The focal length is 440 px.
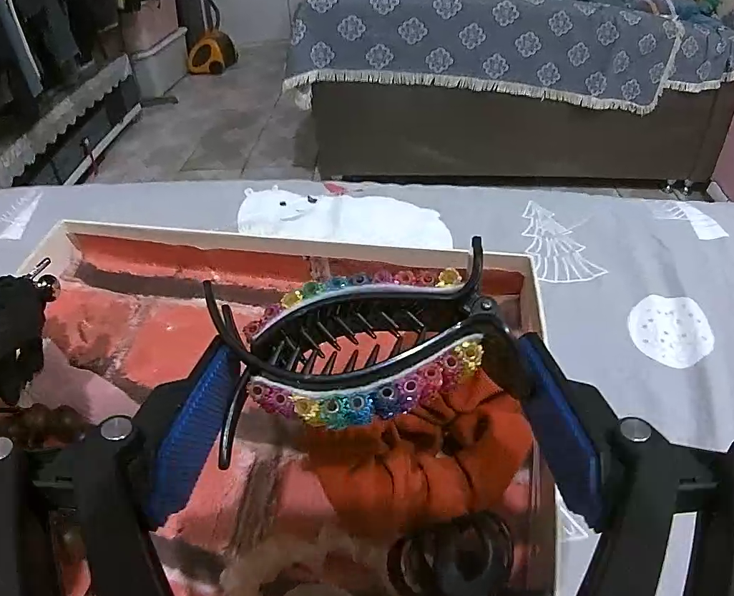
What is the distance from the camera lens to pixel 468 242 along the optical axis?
0.285 meters

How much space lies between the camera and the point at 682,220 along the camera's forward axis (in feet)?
0.922

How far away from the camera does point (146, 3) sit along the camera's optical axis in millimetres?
1912

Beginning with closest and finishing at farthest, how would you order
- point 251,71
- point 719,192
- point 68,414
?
point 68,414, point 719,192, point 251,71

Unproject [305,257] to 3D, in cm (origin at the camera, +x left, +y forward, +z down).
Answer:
(3.6, 25.5, -2.3)

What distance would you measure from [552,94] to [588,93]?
0.130 meters

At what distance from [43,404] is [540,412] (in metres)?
0.238

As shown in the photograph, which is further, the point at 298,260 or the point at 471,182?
the point at 471,182

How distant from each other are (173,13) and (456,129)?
2.245 meters

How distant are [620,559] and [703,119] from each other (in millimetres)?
1815

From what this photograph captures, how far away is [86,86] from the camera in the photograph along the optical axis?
1.627m

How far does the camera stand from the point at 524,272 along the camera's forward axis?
23.1 cm

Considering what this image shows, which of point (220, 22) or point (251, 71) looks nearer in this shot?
point (251, 71)

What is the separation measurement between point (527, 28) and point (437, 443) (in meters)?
1.308

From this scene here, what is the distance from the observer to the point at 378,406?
0.106m

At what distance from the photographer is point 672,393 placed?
19.3 cm

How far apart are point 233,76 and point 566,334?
9.224 ft

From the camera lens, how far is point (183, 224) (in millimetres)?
313

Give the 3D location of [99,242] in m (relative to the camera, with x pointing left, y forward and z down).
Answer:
(0.197, 0.281, -0.034)

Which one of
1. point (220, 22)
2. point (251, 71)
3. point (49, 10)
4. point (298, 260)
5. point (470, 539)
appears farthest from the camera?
point (220, 22)

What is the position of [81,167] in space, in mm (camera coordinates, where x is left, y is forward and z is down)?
(1354, 1703, -563)

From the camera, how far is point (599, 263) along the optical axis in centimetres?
26.3

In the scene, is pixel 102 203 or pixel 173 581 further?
pixel 102 203
